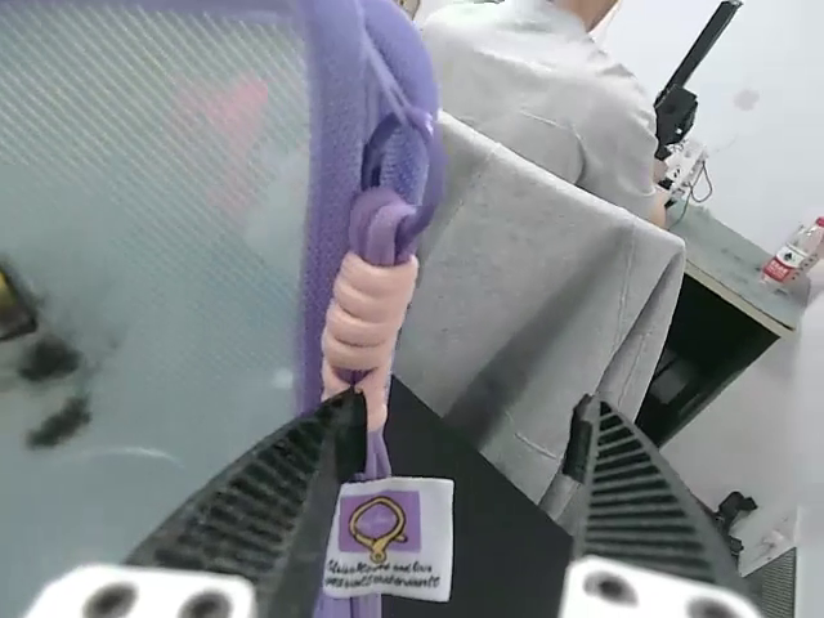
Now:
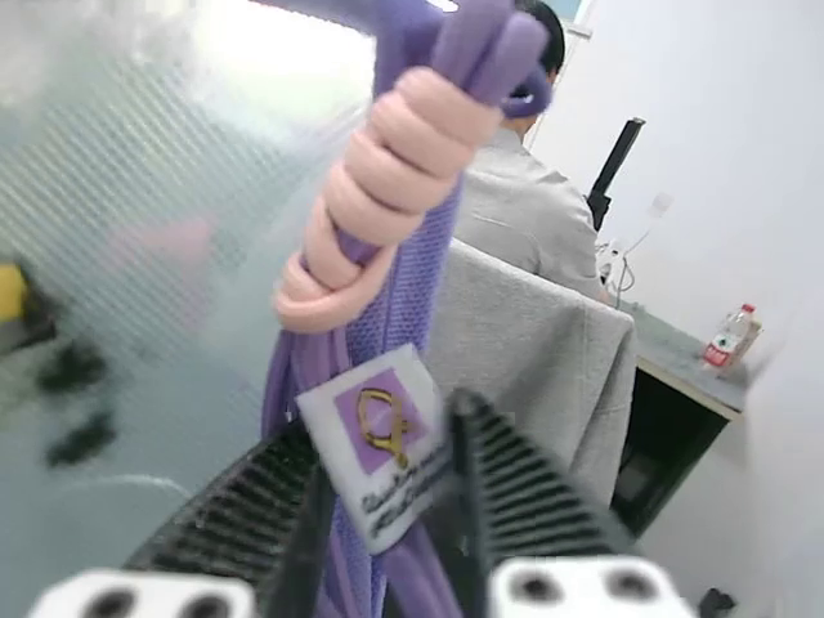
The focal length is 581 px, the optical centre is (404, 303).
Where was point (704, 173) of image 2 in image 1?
[799, 66]
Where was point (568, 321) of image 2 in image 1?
[614, 240]
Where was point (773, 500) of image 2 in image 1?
[811, 417]
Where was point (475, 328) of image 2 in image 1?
[517, 243]
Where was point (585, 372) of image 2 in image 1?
[625, 294]
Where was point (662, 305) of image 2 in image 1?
[729, 211]
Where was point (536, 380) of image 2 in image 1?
[574, 297]
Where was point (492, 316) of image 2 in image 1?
[535, 231]
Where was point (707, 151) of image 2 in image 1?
[806, 41]
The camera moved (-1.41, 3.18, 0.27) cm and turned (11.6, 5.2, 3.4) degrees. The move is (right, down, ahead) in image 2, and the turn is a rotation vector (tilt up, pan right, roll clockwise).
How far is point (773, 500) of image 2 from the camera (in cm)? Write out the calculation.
Match in image 1: (811, 417)
Lens distortion: small
Without the rotation = (811, 417) rotated by (-11.6, -5.2, -3.4) degrees = (766, 512)
Disparity in y = 512 - 500 = 12 px
Pixels from centre = 512 - 303 = 209 px
Depth = (focal length · move down - pixels from centre · move ahead) / disparity = (581 · 3.18 - 209 · 0.27) / 12 = (1847.58 - 56.43) / 12 = 1791.15 / 12 = 149.3 cm
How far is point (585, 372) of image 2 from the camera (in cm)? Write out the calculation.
Match in image 1: (625, 294)
Lens distortion: small
Without the rotation = (625, 294) rotated by (-11.6, -5.2, -3.4) degrees = (572, 400)
Disparity in y = 400 - 372 = 28 px
Pixels from centre = 400 - 303 = 97 px
Depth = (focal length · move down - pixels from centre · move ahead) / disparity = (581 · 3.18 - 97 · 0.27) / 28 = (1847.58 - 26.19) / 28 = 1821.39 / 28 = 65.0 cm
